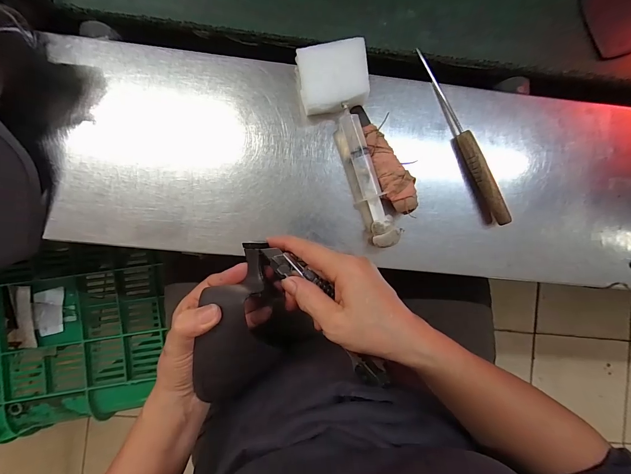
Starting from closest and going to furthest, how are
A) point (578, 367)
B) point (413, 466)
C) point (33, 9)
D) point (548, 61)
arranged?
point (413, 466), point (33, 9), point (548, 61), point (578, 367)

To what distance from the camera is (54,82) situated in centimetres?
29.4

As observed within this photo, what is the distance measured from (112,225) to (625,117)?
1.800 feet

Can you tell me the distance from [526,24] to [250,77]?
317mm

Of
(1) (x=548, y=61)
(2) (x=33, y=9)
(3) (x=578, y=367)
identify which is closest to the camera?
(2) (x=33, y=9)

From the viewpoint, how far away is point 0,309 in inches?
19.26

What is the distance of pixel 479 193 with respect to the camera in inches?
12.14

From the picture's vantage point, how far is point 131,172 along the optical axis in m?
0.290

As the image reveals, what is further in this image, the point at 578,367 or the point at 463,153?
the point at 578,367

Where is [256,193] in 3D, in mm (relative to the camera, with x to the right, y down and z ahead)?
(-59, -43, 300)

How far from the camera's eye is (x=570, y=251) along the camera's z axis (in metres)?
0.328

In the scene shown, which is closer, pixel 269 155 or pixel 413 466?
pixel 413 466

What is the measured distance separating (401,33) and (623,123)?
26.1 cm

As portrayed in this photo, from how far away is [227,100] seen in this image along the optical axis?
0.301 meters

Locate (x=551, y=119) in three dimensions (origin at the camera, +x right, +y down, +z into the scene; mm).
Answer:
(254, -126, 324)

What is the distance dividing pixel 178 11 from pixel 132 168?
0.175 metres

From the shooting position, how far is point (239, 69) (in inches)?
11.87

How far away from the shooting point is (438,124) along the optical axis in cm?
31.1

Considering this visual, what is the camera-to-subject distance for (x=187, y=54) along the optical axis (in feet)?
0.977

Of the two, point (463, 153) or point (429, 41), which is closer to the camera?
point (463, 153)

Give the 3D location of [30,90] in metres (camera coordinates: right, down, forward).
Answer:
(-0.270, -0.139, 0.284)

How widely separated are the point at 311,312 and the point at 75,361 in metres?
0.495

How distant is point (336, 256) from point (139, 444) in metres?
0.236
